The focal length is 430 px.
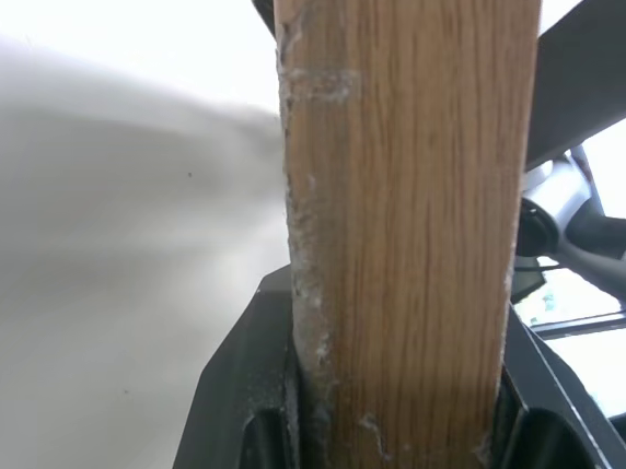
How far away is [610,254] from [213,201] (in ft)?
0.901

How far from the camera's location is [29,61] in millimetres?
154

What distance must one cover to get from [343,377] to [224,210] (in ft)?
0.549

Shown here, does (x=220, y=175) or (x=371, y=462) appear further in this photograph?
(x=220, y=175)

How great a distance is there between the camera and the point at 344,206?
0.187ft

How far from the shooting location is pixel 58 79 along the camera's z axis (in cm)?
16.2

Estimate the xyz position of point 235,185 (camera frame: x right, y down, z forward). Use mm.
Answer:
(-40, -26, 227)

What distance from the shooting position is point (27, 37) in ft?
0.508

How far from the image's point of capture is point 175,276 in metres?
0.182

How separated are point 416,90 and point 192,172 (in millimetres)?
165

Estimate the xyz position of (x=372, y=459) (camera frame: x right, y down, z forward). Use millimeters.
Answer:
(9, 33, 62)

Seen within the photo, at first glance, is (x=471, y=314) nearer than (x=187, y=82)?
Yes

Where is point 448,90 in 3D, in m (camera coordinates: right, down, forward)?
(0.018, -0.019, 0.056)

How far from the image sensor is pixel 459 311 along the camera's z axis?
5.7 cm

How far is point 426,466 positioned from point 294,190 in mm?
44

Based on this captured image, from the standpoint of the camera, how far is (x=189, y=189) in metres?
0.201

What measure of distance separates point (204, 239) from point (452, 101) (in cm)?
16.0

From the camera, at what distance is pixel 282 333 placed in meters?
0.066

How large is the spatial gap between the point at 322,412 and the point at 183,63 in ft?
0.663

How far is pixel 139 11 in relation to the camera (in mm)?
201

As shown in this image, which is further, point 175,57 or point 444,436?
point 175,57
